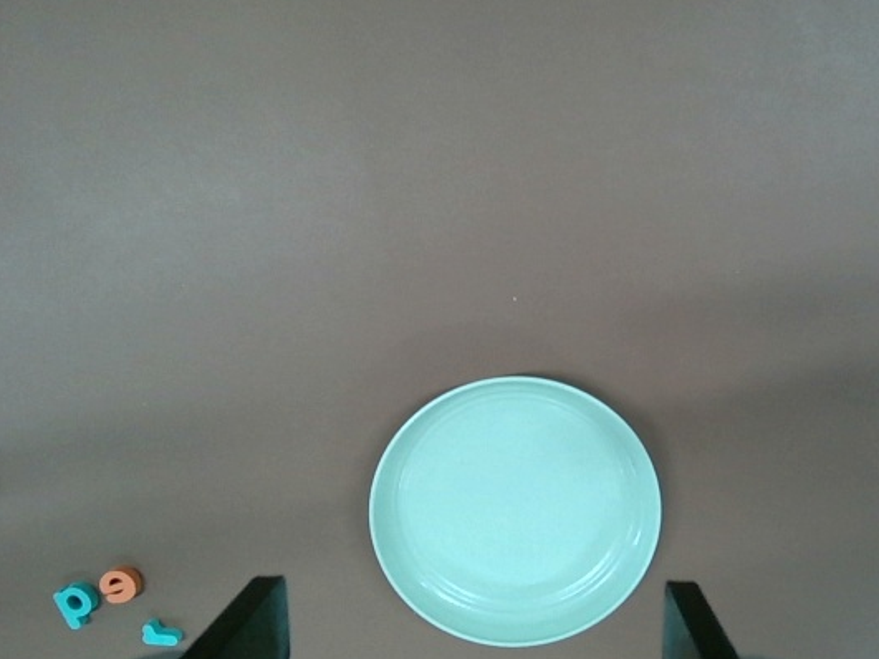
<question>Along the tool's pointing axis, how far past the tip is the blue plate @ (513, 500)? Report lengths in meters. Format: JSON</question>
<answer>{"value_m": 0.283}</answer>
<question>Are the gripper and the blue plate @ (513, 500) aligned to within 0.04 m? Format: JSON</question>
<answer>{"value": false}</answer>
